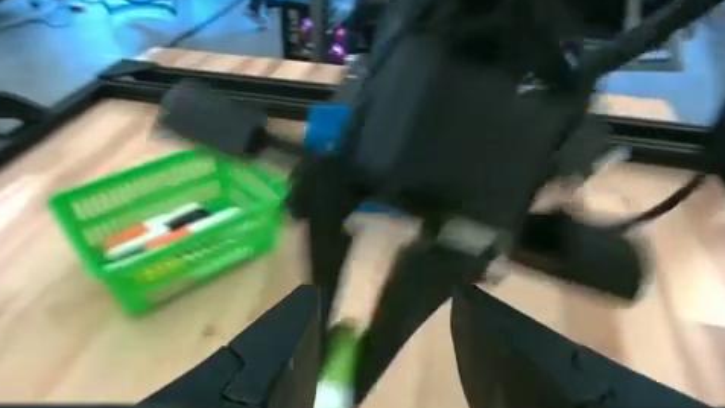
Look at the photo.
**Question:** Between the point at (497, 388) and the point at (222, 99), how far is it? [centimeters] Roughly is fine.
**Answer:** The distance is about 13 cm.

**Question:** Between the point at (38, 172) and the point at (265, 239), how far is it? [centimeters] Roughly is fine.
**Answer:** The distance is about 27 cm.

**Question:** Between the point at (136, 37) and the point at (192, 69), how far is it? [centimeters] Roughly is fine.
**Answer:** The distance is about 308 cm.

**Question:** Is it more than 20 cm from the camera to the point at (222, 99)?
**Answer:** no

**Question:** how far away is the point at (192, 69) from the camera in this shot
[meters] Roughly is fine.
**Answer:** It's about 0.67 m away.

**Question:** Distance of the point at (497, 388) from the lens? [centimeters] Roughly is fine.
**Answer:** Approximately 8 cm.

